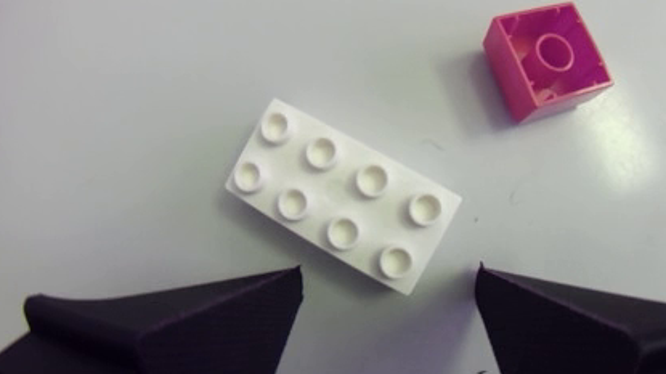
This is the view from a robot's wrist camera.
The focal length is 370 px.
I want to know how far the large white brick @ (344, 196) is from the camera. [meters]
Around 0.101 meters
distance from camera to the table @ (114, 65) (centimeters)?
Around 14.7 centimeters
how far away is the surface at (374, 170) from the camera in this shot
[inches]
Around 3.9 inches
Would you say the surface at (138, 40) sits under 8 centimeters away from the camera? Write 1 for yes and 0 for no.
0
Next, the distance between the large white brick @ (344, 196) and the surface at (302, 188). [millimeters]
Around 12 millimeters
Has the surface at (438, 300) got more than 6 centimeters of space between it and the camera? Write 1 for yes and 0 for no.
1
